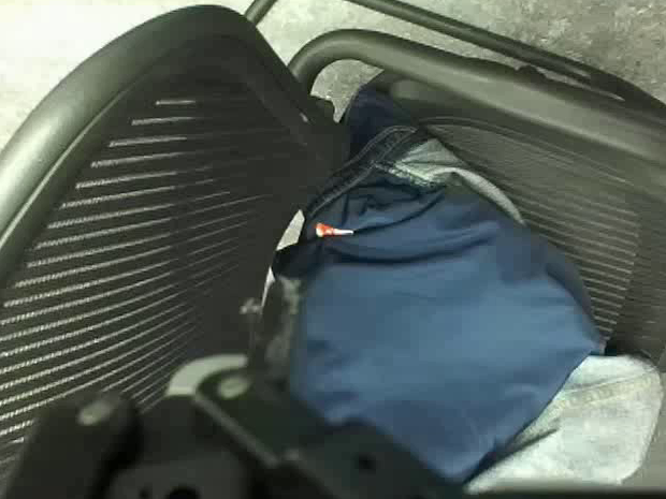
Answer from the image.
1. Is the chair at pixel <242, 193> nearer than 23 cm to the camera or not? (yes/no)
no
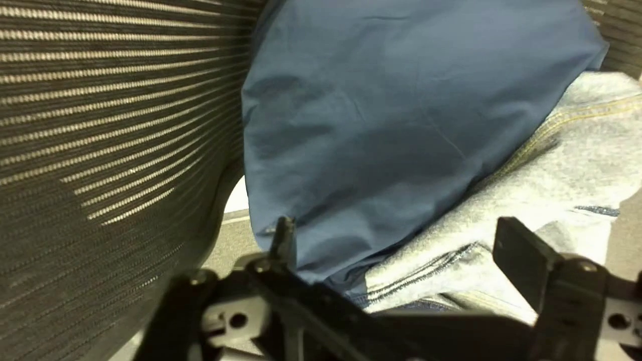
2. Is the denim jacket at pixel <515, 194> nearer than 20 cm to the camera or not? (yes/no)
no
